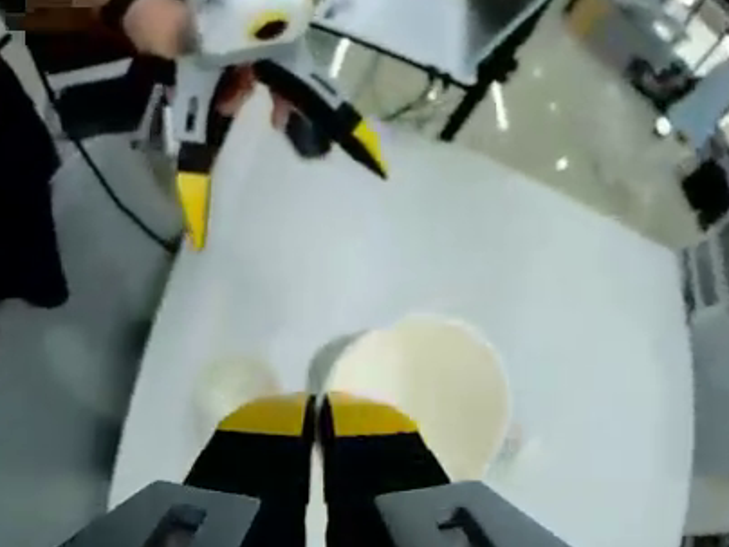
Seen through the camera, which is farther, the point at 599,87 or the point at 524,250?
the point at 599,87

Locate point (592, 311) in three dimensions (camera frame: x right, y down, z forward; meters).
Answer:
(0.431, 0.083, 0.630)

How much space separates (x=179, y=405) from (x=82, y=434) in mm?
121

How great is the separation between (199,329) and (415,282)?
281 millimetres

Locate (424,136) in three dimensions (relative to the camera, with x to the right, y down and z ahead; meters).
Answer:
(0.110, -0.236, 0.635)

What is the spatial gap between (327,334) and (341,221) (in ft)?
0.515

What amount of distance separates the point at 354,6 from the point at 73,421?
27.10 inches

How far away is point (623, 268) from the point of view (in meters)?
0.725

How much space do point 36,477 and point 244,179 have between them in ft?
1.467

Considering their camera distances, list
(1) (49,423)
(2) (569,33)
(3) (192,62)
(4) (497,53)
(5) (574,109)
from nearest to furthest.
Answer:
(3) (192,62) → (1) (49,423) → (4) (497,53) → (5) (574,109) → (2) (569,33)

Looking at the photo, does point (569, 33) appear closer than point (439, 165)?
No

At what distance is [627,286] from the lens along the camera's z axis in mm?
709

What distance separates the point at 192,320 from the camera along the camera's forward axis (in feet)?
1.283

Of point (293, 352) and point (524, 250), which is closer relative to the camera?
point (293, 352)

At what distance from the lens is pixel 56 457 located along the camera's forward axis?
262 mm

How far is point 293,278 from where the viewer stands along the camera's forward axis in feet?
1.489

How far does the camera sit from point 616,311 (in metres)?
0.662

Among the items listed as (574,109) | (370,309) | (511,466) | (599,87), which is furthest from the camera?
(599,87)

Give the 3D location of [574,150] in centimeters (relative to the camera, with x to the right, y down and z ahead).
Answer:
(162.2, -85.8, 248.6)

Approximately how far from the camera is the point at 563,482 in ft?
1.571

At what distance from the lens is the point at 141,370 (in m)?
0.350

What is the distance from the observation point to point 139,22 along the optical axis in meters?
0.204

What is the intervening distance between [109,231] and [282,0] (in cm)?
27.0
